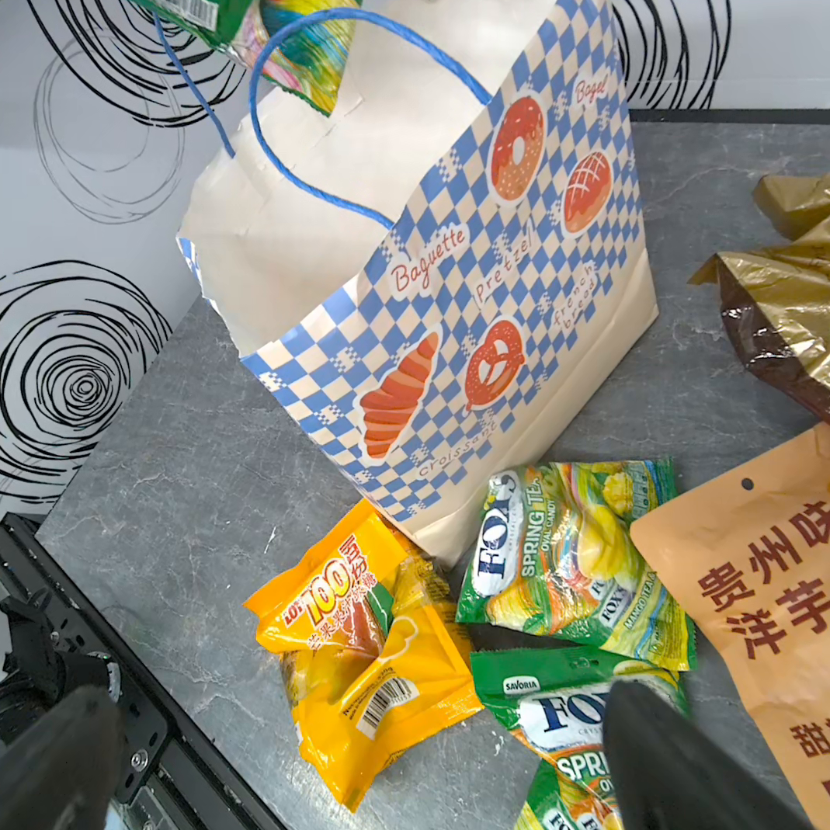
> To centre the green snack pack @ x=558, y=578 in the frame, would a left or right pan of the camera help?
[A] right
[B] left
[A]
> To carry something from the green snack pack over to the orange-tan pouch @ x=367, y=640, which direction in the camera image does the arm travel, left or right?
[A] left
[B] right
[A]
